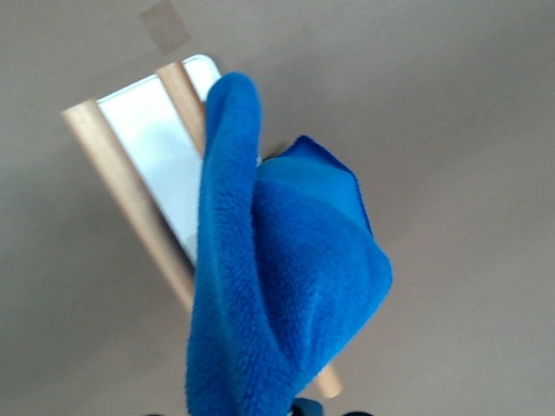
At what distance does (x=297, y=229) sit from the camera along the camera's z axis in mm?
140

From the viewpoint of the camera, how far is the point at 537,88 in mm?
373

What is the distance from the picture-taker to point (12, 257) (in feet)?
1.016

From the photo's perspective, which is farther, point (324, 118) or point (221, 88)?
point (324, 118)

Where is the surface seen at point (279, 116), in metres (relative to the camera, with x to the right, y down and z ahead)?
(0.002, -0.071, 0.327)

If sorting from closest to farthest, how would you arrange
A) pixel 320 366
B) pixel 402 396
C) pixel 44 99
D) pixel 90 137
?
1. pixel 320 366
2. pixel 90 137
3. pixel 44 99
4. pixel 402 396

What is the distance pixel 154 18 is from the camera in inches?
11.41

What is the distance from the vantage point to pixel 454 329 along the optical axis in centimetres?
42.9

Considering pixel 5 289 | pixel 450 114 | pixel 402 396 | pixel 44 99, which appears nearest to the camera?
pixel 44 99

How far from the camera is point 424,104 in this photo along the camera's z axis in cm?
35.2

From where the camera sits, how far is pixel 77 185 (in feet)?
1.007

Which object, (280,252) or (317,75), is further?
(317,75)

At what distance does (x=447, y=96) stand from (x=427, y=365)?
0.279m

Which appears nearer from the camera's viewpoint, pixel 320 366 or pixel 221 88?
pixel 320 366

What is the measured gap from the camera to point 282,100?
324 millimetres

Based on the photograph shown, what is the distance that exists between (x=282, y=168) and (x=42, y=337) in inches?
10.48

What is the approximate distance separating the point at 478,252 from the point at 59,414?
1.366ft

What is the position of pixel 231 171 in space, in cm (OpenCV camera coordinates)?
(-1.6, -1.2, 14.3)

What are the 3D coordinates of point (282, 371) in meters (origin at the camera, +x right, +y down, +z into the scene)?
(0.001, 0.040, 0.100)

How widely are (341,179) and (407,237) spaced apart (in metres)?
0.200

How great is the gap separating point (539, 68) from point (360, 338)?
0.990 ft

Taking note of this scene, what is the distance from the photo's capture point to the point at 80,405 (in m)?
0.353

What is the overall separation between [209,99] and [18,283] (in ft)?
0.789
